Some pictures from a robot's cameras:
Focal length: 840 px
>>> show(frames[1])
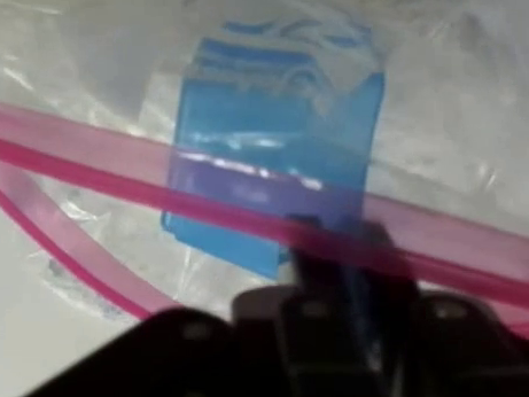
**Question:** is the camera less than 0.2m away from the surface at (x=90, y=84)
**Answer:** no

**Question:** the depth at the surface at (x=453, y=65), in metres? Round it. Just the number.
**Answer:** 0.34

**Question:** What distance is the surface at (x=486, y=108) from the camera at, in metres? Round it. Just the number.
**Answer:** 0.35

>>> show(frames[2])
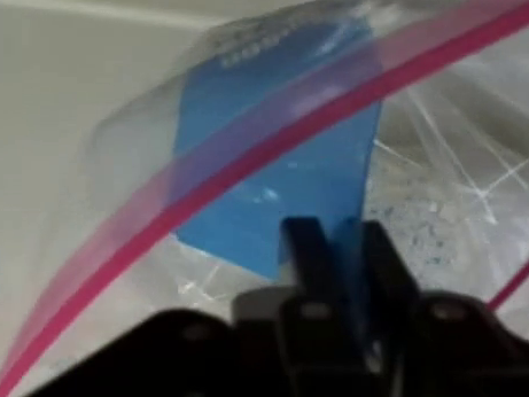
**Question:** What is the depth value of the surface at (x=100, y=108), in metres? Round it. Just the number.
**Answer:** 0.32

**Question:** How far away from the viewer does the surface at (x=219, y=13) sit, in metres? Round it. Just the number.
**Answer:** 0.32

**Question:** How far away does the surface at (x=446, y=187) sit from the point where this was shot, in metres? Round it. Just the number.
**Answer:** 0.30

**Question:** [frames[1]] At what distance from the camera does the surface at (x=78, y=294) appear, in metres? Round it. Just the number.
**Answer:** 0.34

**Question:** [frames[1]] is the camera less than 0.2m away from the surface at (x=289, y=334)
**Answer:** yes

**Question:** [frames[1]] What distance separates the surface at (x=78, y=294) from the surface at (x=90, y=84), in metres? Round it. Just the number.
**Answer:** 0.09

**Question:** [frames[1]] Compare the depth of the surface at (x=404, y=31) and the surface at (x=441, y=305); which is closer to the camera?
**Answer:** surface at (x=441, y=305)

